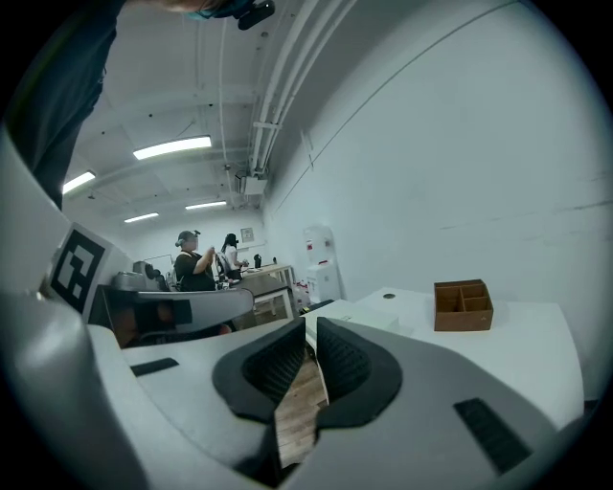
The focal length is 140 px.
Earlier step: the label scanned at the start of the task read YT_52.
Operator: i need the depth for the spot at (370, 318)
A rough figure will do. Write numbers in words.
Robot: Four hundred sixty-five millimetres
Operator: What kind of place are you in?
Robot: You are in an indoor workspace with white walls, long ceiling lights and exposed pipes overhead.
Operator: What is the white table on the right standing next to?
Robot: A white wall
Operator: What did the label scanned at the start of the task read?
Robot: The label read YT_52.
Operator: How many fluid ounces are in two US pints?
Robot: 32 fluid ounces
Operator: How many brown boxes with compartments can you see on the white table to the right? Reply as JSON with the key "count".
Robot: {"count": 1}
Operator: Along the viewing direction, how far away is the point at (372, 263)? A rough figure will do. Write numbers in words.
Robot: One thousand one hundred eighty-two millimetres
